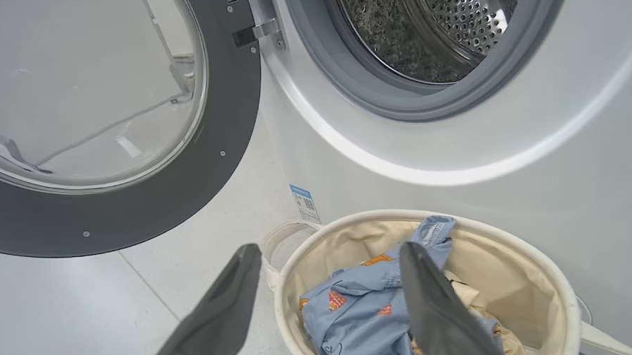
From where the picture was taken, the washing machine door at (233, 127) is about 0.518 m away.
The camera is separated from the point at (206, 8) by 0.451 m.
The direct distance between the point at (452, 217) and the washing machine door at (233, 127) works out to 0.328 m.
From the lens, the point at (380, 155) is about 0.510 m away.
In camera coordinates, the point at (422, 202) has a depth of 0.470 m.
Compared with the point at (597, 237), the point at (6, 312) is farther from the lens by 0.537 m.
